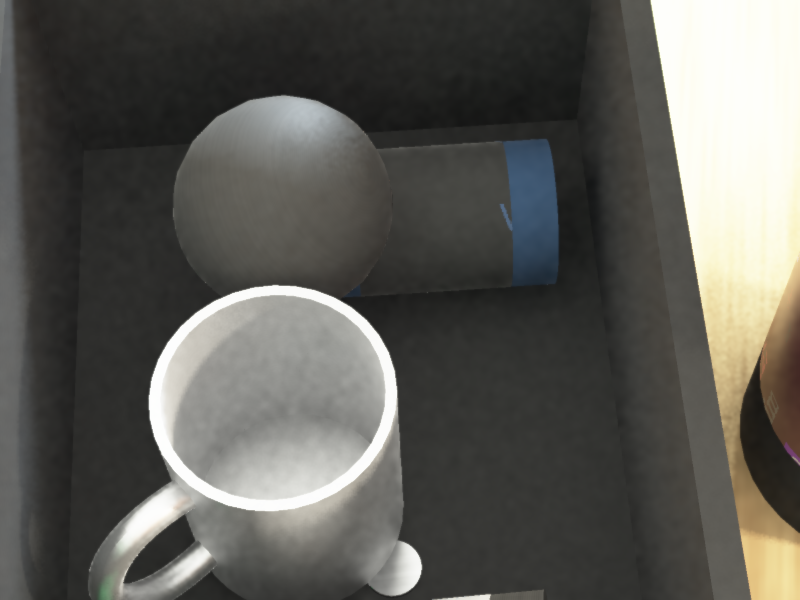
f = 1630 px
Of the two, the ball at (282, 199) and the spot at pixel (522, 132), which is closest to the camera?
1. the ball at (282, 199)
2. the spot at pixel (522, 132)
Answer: 1
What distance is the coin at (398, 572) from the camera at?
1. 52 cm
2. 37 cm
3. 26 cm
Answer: 1
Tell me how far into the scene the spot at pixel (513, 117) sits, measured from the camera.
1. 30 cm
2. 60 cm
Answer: 2
